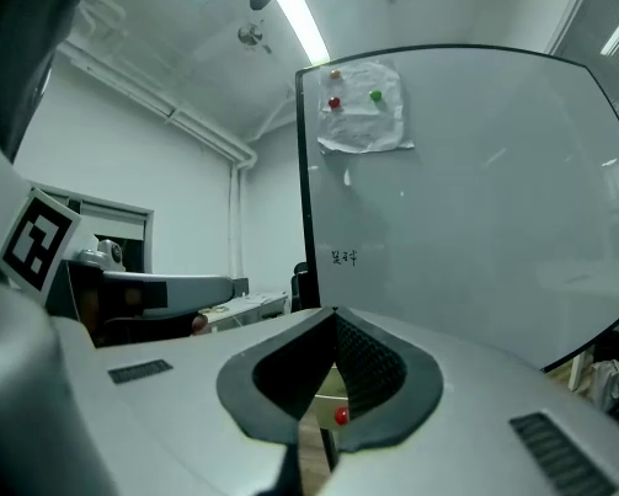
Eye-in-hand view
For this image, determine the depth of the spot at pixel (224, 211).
2.71 metres
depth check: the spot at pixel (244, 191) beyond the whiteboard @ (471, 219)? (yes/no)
yes
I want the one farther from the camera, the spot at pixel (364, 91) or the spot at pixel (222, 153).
the spot at pixel (222, 153)
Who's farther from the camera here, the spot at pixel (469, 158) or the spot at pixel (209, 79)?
the spot at pixel (209, 79)
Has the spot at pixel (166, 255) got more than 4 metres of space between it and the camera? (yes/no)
no
